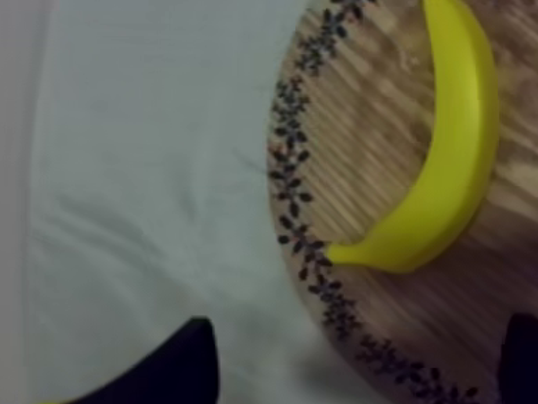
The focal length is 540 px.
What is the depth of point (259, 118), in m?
0.354
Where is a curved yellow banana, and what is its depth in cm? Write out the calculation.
Location: (418, 231)
Edges: (386, 271), (480, 26)
Apparent size = sqrt((480 - 386)**2 + (271 - 26)**2) = 262 px
Real size ~ 14.6 cm
Depth = focal length * real size / apparent size = 540 * 14.6 / 262 = 30.1 cm
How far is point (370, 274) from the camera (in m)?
0.326
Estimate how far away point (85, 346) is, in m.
0.464
